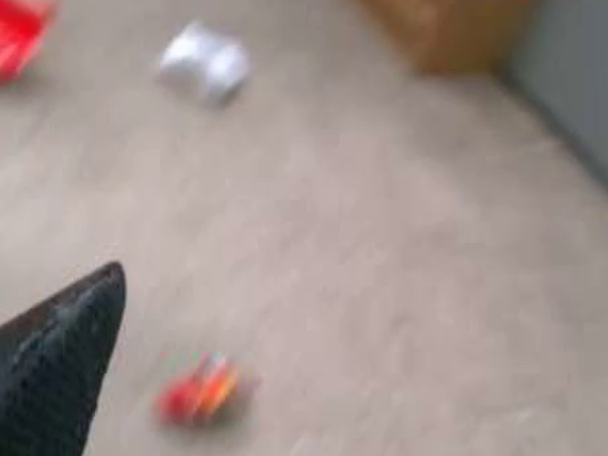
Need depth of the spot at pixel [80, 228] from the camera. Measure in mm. 500 millimeters.
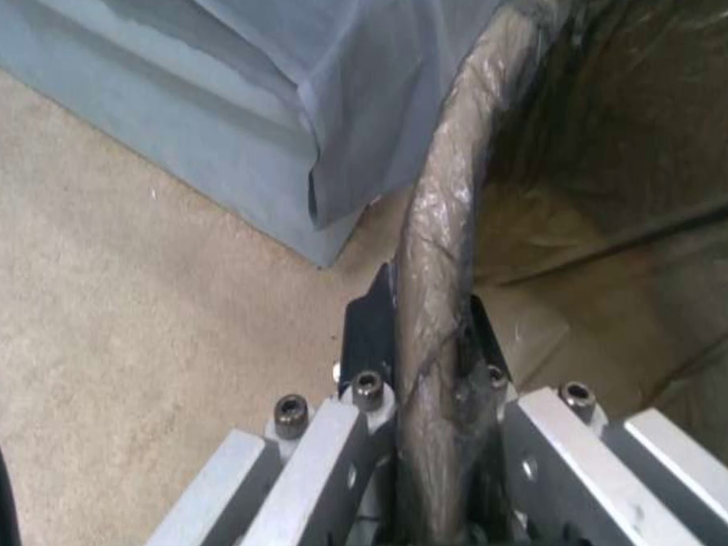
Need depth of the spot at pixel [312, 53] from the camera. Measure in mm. 247 millimeters.
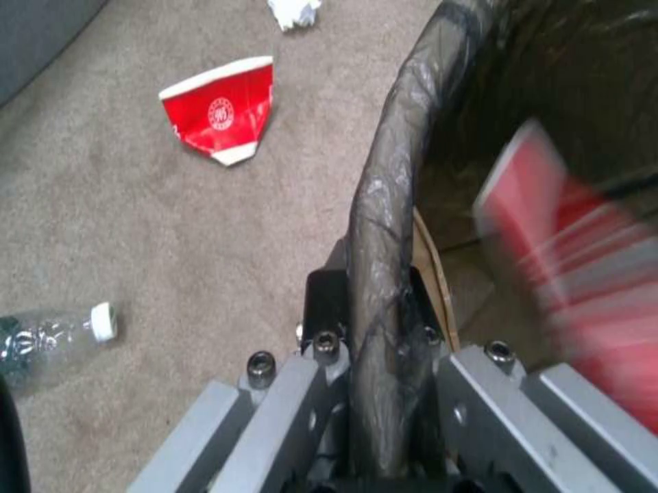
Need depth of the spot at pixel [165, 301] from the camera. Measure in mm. 423 millimeters.
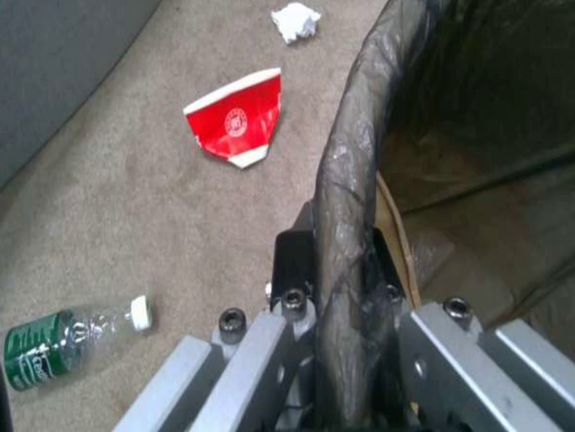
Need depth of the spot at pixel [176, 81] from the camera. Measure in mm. 624 millimeters.
